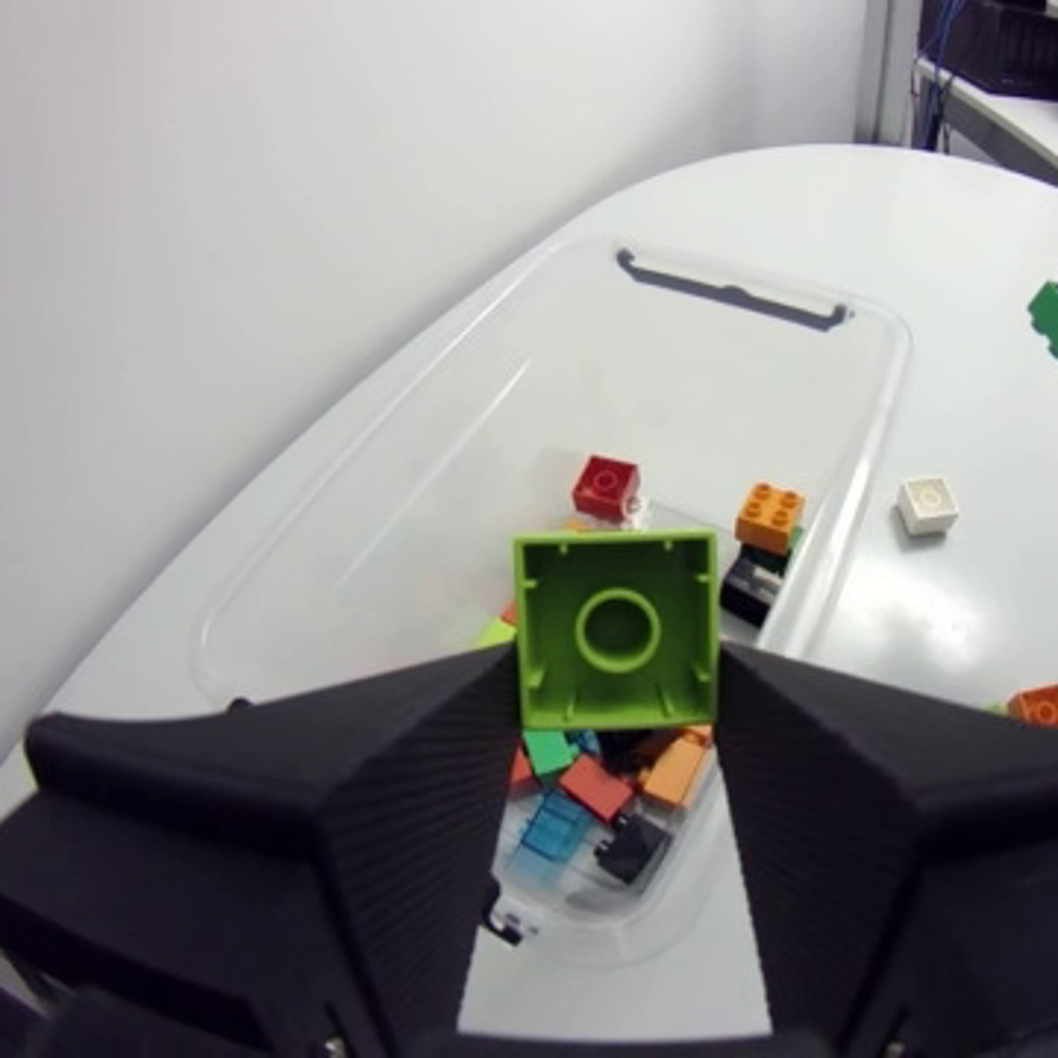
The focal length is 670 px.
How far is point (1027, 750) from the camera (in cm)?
4.5
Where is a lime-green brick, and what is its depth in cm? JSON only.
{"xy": [618, 624], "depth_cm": 10.7}
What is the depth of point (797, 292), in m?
0.296
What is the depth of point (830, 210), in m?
0.676
